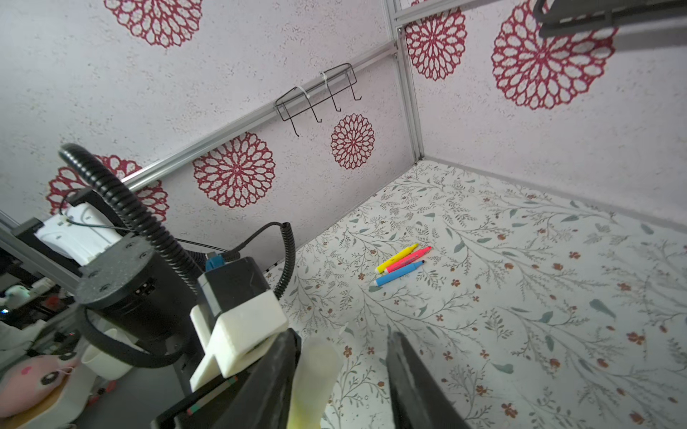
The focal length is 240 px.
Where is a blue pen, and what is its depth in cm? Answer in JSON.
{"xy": [411, 267], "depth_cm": 53.8}
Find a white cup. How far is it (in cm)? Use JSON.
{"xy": [108, 367], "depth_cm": 58.7}
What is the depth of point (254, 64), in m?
0.596
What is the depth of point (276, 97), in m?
0.644
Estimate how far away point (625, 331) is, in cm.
34.1
